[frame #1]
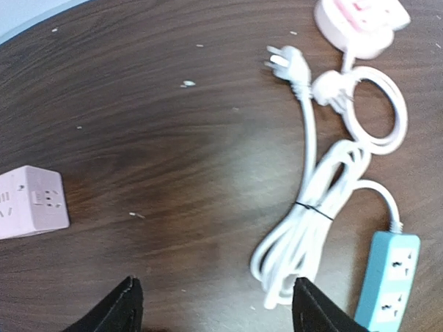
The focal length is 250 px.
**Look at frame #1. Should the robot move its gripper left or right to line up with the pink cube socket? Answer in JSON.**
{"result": "left"}

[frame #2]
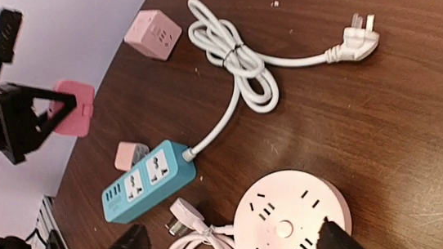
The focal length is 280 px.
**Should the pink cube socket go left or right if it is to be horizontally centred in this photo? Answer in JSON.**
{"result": "right"}

